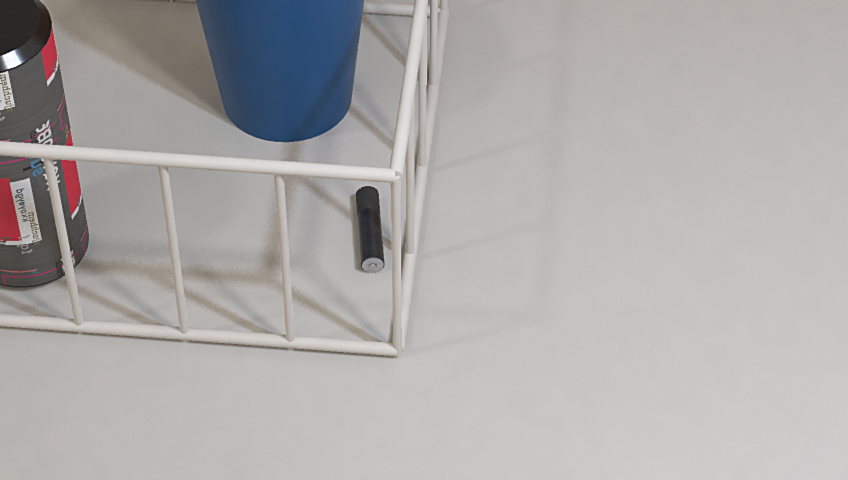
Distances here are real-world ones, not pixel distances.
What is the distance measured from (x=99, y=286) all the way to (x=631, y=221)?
0.239 meters

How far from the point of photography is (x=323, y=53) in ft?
2.999

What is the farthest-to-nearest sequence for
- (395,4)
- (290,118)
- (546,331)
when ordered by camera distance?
(395,4), (290,118), (546,331)

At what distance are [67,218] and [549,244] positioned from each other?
213 millimetres

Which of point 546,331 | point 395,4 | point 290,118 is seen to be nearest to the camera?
point 546,331

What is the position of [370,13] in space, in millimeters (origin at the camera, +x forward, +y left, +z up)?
(1018, 27, 113)

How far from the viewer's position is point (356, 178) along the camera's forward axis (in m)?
0.788

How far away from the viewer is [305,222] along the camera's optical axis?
92.1 cm

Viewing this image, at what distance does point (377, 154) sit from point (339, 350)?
0.122 meters

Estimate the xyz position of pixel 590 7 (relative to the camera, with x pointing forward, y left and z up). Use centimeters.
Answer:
(102.1, -8.3, 11.6)

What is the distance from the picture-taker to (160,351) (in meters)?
0.870

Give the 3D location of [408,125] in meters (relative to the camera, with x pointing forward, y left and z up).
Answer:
(0.806, 0.006, 0.045)

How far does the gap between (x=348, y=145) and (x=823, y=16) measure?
252mm

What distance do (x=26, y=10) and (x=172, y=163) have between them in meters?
0.091

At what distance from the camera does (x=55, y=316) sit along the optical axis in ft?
2.898

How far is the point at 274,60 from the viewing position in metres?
0.909

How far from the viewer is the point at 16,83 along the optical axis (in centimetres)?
80.6

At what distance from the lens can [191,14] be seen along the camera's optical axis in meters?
1.017

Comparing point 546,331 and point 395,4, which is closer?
point 546,331

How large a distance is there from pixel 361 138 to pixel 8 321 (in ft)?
0.622

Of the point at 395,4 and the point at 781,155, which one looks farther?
the point at 395,4

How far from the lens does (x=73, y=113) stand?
969 mm
